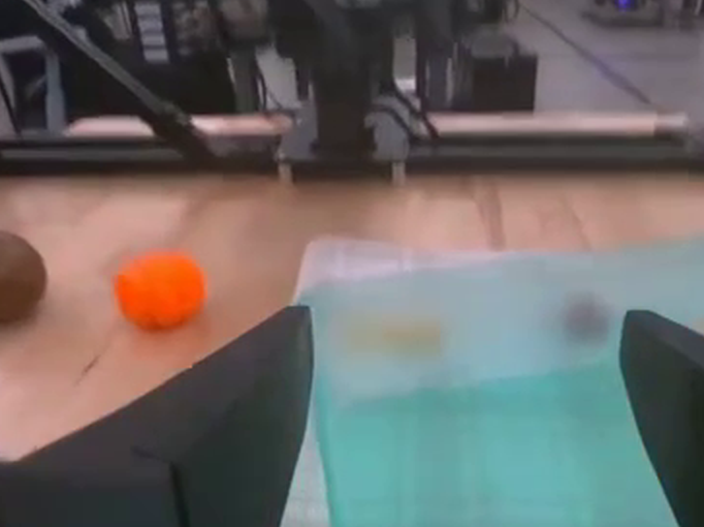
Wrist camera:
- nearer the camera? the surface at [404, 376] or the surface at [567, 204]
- the surface at [404, 376]
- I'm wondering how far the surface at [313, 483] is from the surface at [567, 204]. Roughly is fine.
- about 35 cm
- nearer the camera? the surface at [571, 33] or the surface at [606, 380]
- the surface at [606, 380]
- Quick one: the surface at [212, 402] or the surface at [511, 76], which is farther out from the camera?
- the surface at [511, 76]
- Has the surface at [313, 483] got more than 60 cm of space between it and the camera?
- no
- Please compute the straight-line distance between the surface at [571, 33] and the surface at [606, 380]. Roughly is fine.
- about 475 cm
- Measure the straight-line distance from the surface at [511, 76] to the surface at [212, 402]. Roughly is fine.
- about 233 cm
